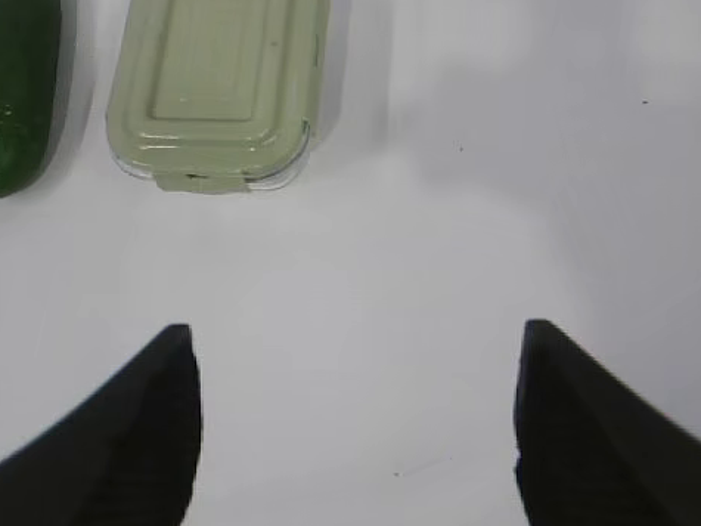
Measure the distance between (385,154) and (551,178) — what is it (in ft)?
0.303

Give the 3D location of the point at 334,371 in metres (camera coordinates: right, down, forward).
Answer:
(-0.008, 0.056, 0.377)

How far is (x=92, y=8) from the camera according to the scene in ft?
1.513

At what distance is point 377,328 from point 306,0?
0.177 meters

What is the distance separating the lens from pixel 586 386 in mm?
96

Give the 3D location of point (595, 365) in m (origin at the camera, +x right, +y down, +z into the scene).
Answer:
(0.035, 0.014, 0.103)

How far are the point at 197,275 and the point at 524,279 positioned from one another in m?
0.177

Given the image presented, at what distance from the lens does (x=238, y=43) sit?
0.369 m

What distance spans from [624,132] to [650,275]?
82 millimetres

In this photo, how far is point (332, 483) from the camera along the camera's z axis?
36.3cm

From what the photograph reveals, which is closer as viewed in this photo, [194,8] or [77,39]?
[194,8]

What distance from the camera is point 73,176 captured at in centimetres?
42.6

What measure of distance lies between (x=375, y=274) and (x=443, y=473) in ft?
0.346

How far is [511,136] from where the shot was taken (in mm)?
403

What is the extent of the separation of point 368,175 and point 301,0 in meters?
0.100

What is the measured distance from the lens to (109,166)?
42.6cm

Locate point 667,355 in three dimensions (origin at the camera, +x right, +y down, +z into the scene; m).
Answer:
(0.157, 0.045, 0.361)

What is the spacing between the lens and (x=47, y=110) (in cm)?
42.2

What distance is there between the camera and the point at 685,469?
78mm
